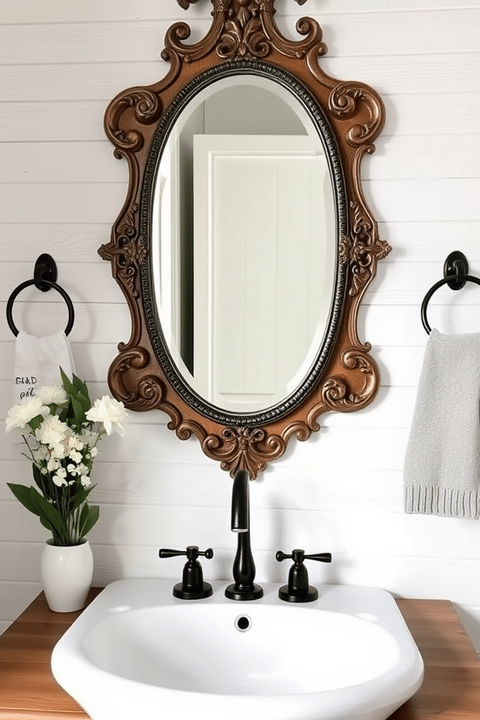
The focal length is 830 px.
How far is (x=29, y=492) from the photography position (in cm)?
151

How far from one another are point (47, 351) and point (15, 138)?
423 millimetres

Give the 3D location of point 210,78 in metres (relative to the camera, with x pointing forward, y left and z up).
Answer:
(1.58, 0.05, 0.53)

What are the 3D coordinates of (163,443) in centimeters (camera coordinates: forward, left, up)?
(163, 15, -17)

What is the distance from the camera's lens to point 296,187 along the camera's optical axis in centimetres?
157

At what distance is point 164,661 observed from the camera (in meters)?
1.38

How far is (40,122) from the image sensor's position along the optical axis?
164 cm

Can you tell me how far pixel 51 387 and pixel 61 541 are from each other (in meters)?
0.29

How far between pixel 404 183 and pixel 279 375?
427mm

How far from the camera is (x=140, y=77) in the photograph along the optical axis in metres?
1.62

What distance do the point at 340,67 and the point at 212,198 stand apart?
0.34 m

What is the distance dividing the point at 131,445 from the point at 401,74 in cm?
87

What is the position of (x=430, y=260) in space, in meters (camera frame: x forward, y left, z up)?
(1.56, -0.36, 0.19)

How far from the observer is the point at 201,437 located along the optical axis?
1.60 meters

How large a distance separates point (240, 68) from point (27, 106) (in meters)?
0.42

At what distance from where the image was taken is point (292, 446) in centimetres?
160

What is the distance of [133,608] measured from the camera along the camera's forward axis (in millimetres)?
1408

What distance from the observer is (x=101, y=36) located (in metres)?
1.63
